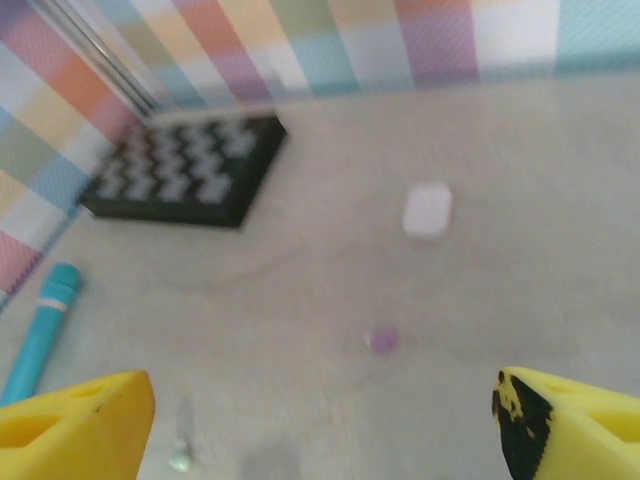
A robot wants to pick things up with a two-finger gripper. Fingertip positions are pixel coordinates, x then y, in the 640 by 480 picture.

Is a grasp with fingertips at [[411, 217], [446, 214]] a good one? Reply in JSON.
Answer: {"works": false, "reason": "too_narrow"}

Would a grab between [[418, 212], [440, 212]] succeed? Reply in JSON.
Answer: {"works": false, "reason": "too_narrow"}

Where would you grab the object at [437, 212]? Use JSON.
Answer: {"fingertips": [[397, 214], [462, 214]]}

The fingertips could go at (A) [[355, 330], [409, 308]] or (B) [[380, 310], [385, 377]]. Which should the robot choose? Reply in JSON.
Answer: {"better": "B", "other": "misses"}

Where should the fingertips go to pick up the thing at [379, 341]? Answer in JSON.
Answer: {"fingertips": [[380, 323], [381, 364]]}

